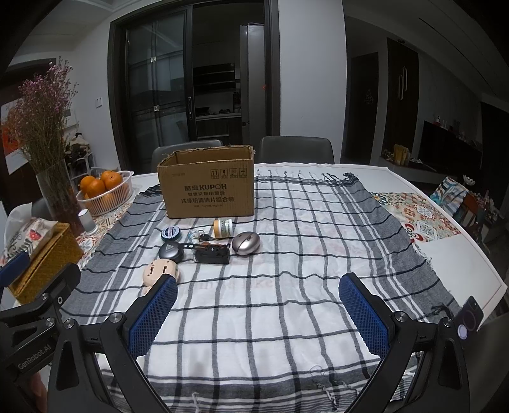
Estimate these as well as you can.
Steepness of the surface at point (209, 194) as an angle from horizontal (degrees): 88
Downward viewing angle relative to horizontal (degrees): 31
